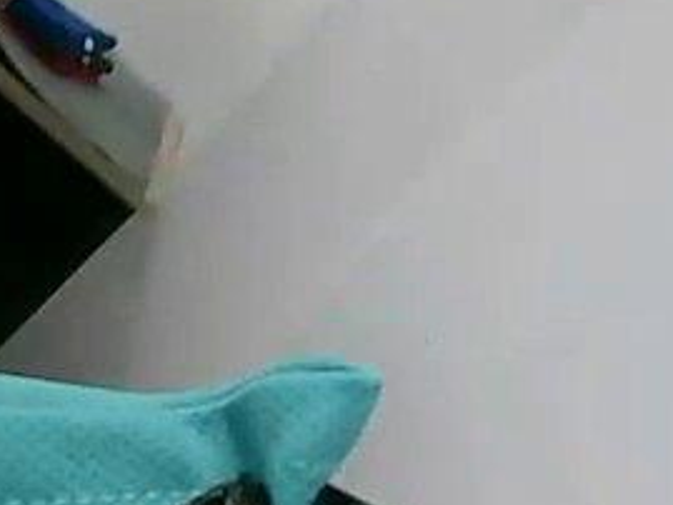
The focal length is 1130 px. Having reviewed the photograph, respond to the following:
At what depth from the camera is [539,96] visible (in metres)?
0.92

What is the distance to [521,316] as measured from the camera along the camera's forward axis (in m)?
0.81

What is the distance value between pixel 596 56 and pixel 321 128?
0.30 meters

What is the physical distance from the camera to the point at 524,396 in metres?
0.77

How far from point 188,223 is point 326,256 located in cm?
23.1

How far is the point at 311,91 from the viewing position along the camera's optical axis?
1142mm

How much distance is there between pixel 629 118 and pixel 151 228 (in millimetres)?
567

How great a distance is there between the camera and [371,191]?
3.282ft

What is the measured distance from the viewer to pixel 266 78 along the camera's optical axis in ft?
3.96

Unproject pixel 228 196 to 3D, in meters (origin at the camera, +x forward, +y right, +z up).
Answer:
(1.150, -0.108, 0.056)

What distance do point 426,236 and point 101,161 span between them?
41.1 cm

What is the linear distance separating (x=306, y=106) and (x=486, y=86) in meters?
0.23

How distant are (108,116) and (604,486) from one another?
0.74 meters

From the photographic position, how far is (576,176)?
2.770ft

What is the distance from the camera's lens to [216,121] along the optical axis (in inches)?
48.54

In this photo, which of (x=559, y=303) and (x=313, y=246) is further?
(x=313, y=246)

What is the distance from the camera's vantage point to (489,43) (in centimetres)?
99.0

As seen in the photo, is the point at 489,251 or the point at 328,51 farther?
the point at 328,51

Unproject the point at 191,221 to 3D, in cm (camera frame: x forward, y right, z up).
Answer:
(117.4, -14.9, 3.2)

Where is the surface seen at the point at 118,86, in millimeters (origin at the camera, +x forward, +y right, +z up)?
(1314, -248, 189)
